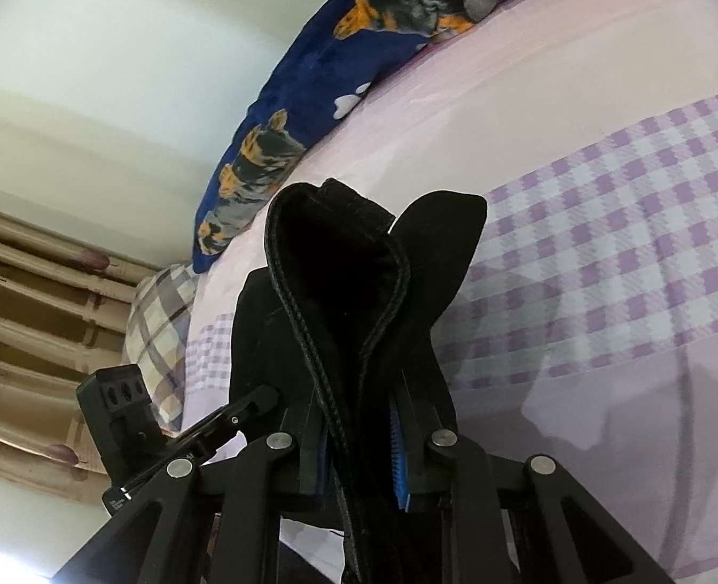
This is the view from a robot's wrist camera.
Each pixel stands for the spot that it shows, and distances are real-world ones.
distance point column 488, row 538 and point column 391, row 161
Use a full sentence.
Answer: The 3D distance between point column 488, row 538 and point column 391, row 161 comes to 33.3 cm.
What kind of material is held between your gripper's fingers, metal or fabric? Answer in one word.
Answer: Fabric
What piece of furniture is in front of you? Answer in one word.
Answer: Bed
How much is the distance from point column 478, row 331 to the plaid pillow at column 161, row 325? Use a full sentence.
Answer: The distance of point column 478, row 331 from the plaid pillow at column 161, row 325 is about 88.9 cm.
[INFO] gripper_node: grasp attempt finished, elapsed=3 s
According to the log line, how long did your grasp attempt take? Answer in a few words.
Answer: 3 s
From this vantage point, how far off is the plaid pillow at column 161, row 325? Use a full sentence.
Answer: The plaid pillow at column 161, row 325 has a depth from the camera of 82.2 cm.
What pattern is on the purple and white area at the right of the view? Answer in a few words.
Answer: Gingham checks
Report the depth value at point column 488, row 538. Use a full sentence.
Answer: Point column 488, row 538 appears at a camera distance of 4.7 cm.
